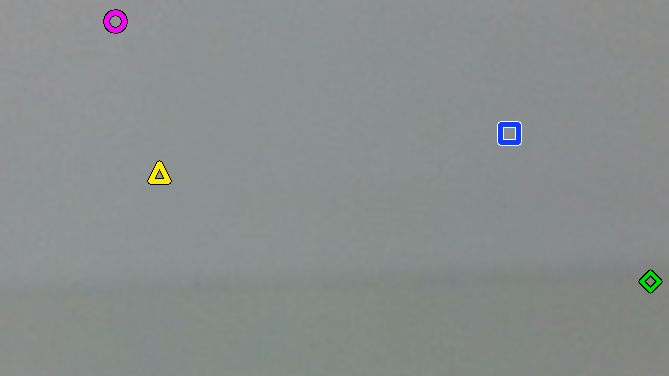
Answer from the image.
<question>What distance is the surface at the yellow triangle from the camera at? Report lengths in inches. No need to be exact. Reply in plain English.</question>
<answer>Depth: 24 in.</answer>
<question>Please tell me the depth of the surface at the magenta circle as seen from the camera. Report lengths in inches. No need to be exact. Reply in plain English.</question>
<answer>Estimated at 23 in.</answer>
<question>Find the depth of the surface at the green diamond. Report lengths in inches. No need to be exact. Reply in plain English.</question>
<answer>25 in.</answer>
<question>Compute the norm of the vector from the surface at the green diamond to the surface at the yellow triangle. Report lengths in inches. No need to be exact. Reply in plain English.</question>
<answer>I get 11 in.</answer>
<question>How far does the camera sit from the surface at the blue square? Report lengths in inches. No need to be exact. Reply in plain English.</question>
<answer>Roughly 25 in from the viewpoint.</answer>
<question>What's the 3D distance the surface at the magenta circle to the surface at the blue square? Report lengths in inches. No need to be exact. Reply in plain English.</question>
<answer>8 in</answer>
